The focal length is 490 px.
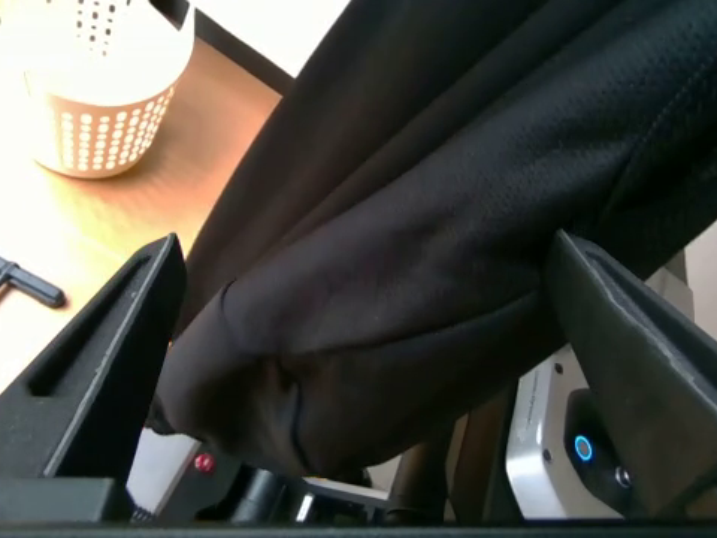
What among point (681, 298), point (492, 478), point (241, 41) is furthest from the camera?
point (241, 41)

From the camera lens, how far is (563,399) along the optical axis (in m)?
0.32

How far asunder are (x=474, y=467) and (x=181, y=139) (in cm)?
126.9

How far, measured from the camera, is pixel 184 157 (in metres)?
1.31

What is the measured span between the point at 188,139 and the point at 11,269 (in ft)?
1.92

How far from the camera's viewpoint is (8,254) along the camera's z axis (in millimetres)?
989

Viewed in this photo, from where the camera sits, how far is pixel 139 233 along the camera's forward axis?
1.15 m

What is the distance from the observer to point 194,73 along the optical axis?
145.3 cm

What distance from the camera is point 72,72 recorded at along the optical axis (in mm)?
1188

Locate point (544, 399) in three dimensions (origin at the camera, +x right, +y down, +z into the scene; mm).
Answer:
(116, 82, 309)

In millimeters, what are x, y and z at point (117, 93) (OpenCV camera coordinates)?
(-635, -462, 1228)

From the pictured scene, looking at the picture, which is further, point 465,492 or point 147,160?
point 147,160

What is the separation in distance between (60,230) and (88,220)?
0.07 m

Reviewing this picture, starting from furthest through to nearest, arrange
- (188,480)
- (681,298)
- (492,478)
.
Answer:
1. (188,480)
2. (681,298)
3. (492,478)

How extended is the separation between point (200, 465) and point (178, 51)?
0.90 m

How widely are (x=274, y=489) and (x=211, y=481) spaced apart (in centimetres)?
11.0

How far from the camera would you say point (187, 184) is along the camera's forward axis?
1.28m

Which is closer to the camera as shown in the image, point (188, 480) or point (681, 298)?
point (681, 298)

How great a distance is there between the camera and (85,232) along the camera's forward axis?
3.580 ft

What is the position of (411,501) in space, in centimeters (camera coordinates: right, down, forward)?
(3.9, 17.3, 35.9)

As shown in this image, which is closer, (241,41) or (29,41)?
(29,41)

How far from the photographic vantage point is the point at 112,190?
1.17 metres

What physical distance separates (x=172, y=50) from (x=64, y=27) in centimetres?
26.3
